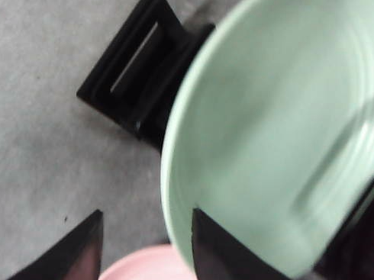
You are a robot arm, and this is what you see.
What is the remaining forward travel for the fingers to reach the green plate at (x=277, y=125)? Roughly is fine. 4 in
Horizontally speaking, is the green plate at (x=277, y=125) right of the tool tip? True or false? true
